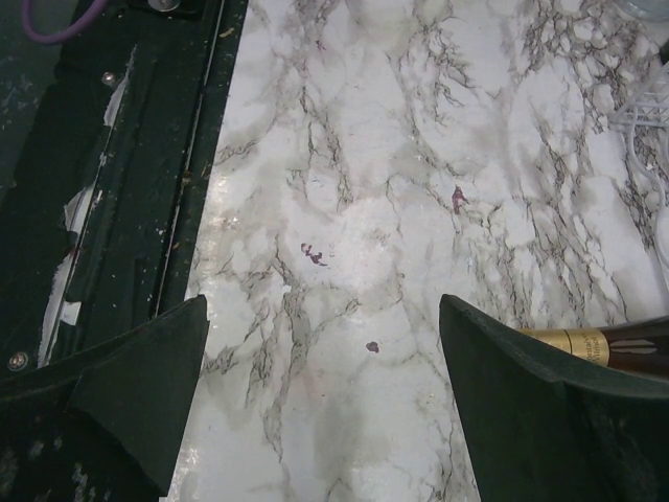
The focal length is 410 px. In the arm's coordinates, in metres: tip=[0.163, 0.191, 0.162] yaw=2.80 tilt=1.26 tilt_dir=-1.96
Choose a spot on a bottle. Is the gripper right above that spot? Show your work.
Bottle: pixel (635, 347)
Where the gripper would land: (304, 363)
Error right in the image ≈ 0.218 m
Error up in the image ≈ 0.003 m
Image right, in the arm's axes = (cos(yaw), sin(yaw)) = (cos(2.80), sin(2.80)) = (-0.942, 0.335)
Image up, in the arm's axes = (-sin(yaw), cos(yaw)) = (-0.335, -0.942)
Move = error right × image right + error up × image up = 0.218 × (-0.942, 0.335) + 0.003 × (-0.335, -0.942) = (-0.206, 0.070) m
Target = tip + move = (0.163, 0.191) + (-0.206, 0.070) = (-0.043, 0.261) m
Distance to move = √((-0.206)² + 0.070²) = 0.218 m
Lined up (within 0.02 m)? 0.218 ≥ 0.02, so no
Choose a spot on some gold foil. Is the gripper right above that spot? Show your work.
Gold foil: pixel (586, 344)
Where the gripper would land: (304, 363)
Error right in the image ≈ 0.187 m
Error up in the image ≈ 0.006 m
Image right, in the arm's axes = (cos(yaw), sin(yaw)) = (cos(2.80), sin(2.80)) = (-0.942, 0.335)
Image up, in the arm's axes = (-sin(yaw), cos(yaw)) = (-0.335, -0.942)
Move = error right × image right + error up × image up = 0.187 × (-0.942, 0.335) + 0.006 × (-0.335, -0.942) = (-0.178, 0.057) m
Target = tip + move = (0.163, 0.191) + (-0.178, 0.057) = (-0.015, 0.248) m
Distance to move = √((-0.178)² + 0.057²) = 0.187 m
Lined up (within 0.02 m)? 0.187 ≥ 0.02, so no
